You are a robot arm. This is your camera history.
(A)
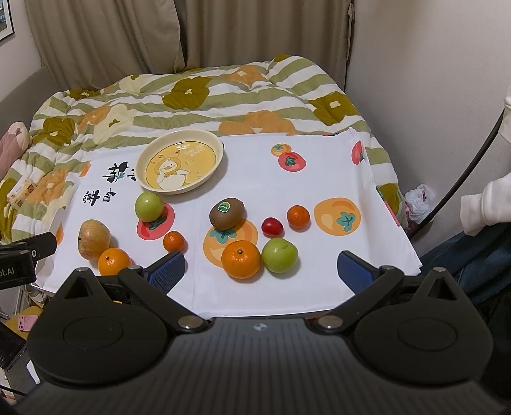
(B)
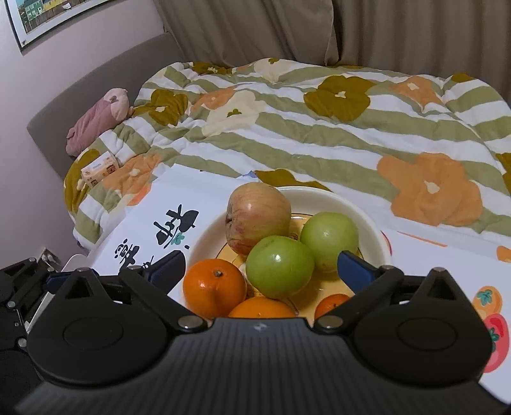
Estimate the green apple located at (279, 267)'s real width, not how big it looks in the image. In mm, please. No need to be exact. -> 52
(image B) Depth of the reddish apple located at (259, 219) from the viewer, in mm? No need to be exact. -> 207
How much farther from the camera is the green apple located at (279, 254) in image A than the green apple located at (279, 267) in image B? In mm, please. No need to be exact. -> 161
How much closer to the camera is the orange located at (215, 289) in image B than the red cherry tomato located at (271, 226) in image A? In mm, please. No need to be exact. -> 199
